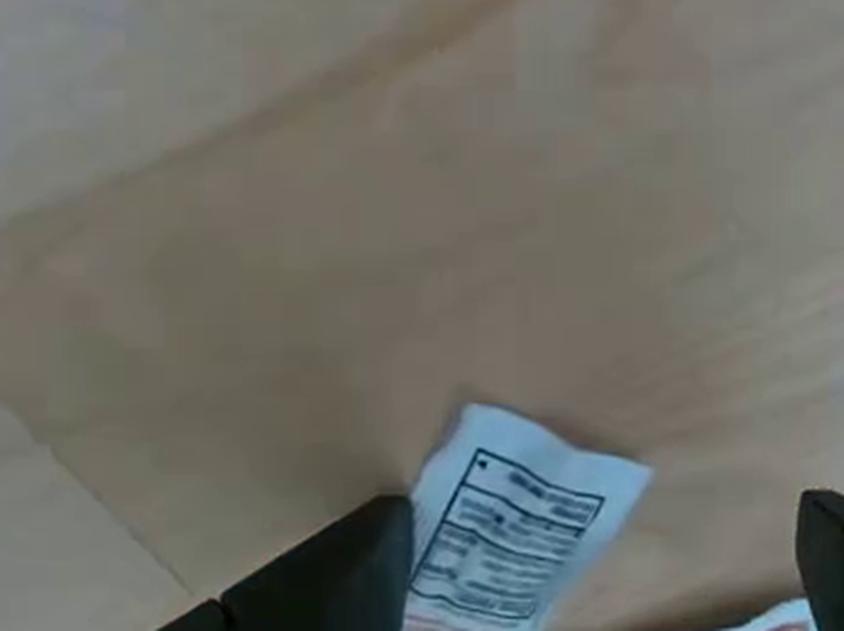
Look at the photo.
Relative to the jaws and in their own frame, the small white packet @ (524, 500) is 1.0 centimeters to the left, 0.2 centimeters up and 0.2 centimeters forward.
